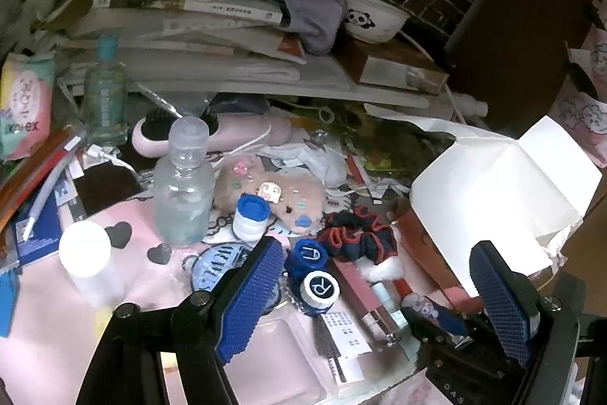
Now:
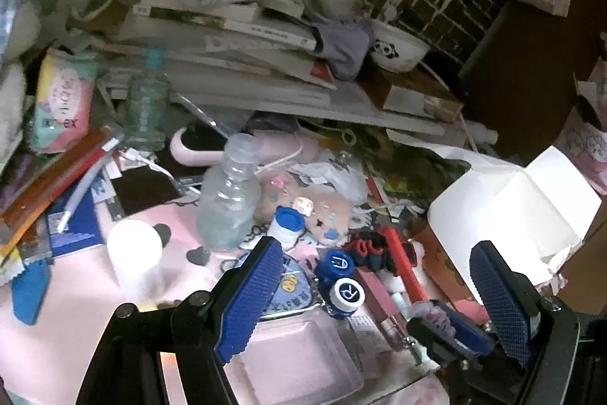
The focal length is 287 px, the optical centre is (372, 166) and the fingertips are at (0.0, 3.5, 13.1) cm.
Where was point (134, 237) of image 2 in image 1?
[83, 240]
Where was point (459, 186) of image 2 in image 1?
[443, 162]
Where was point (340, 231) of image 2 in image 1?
[312, 217]
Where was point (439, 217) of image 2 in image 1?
[421, 197]
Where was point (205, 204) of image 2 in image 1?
[159, 198]
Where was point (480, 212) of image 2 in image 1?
[468, 189]
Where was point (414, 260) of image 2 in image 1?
[394, 246]
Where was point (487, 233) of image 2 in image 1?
[476, 213]
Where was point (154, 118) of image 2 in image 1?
[114, 111]
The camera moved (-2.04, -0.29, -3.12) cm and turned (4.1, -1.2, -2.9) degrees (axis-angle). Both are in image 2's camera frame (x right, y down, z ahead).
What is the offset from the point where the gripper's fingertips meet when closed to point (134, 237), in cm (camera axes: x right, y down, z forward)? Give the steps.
Same point in image 1: (83, 240)
Lens distortion: too large to triangulate
Depth by eye ≈ 13.2 cm
Right of the camera ≈ -15.3 cm
Down from the camera ≈ 4.5 cm
From the fingertips = (right, down, depth) − fingertips = (-15.3, 4.5, 13.2) − (0.0, 3.5, 13.1) = (-15.3, 1.0, 0.1) cm
Between the fingers? no
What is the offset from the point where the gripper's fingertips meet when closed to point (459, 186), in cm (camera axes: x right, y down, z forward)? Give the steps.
Same point in image 1: (443, 162)
Lens distortion: too large to triangulate
Depth by eye ≈ 29.5 cm
Right of the camera ≈ 9.2 cm
Down from the camera ≈ 2.2 cm
From the fingertips = (right, down, depth) − fingertips = (9.2, 2.2, 29.5) − (0.0, 3.5, 13.1) = (9.2, -1.3, 16.4) cm
Between the fingers? no
